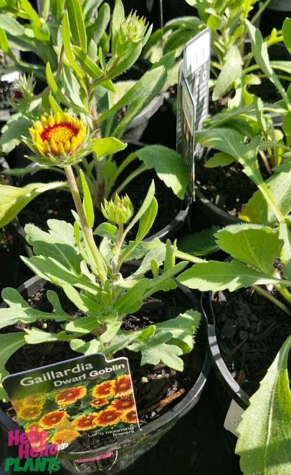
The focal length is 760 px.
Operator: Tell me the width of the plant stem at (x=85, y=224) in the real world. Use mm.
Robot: 4 mm
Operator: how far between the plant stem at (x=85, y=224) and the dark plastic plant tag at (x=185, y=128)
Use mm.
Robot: 128 mm
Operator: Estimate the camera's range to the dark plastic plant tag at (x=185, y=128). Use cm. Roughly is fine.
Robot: 54 cm
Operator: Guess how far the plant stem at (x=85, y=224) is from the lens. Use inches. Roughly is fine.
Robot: 18 in
